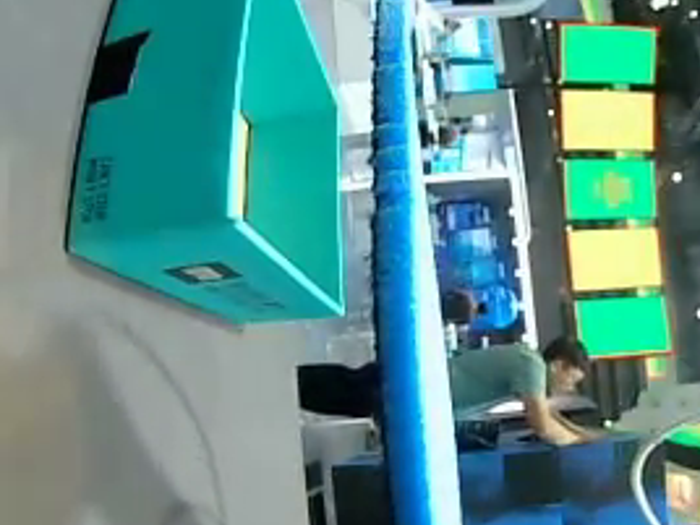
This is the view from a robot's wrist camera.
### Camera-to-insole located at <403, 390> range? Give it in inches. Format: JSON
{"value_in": 2.5}

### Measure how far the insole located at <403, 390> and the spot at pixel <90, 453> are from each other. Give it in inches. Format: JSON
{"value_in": 15.5}

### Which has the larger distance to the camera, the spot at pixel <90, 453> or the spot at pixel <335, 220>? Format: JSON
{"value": "spot at pixel <335, 220>"}

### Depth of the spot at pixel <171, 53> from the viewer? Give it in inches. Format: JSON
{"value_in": 15.9}

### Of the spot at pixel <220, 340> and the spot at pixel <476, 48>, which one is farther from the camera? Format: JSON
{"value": "spot at pixel <476, 48>"}

